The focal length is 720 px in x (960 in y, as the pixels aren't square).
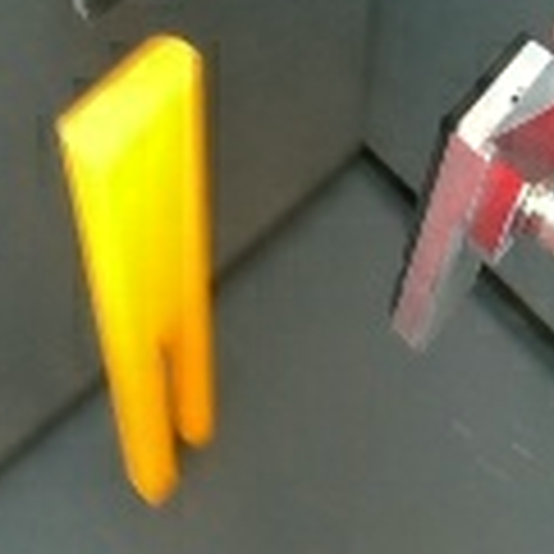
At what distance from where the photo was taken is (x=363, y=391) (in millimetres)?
319

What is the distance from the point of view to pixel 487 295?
0.34 metres

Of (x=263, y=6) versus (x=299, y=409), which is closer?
(x=299, y=409)

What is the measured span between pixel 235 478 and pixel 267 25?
0.519ft

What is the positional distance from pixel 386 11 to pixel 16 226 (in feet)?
0.67

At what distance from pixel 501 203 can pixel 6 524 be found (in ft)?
0.79

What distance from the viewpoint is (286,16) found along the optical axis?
1.132 ft

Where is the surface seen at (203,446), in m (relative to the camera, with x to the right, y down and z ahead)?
(-0.031, 0.054, 0.303)

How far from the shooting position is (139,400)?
0.792 feet

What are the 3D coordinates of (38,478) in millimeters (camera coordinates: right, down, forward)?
(-99, 63, 292)

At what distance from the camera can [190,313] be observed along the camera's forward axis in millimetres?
244

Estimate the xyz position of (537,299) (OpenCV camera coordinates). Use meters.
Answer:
(0.114, 0.008, 0.328)

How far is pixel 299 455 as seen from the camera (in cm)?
30.3

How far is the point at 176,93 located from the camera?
185 millimetres

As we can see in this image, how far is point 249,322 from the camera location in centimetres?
33.3

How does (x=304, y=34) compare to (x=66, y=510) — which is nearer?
(x=66, y=510)

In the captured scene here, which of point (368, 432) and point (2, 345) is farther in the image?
point (368, 432)

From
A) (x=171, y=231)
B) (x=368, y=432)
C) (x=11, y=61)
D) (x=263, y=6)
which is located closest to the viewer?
(x=171, y=231)

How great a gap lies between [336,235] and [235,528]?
125mm

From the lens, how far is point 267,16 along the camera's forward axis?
33.9 cm

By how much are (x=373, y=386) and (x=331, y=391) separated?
18 millimetres

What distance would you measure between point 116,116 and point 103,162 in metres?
0.01

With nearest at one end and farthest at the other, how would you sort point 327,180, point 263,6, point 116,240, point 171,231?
point 116,240, point 171,231, point 263,6, point 327,180
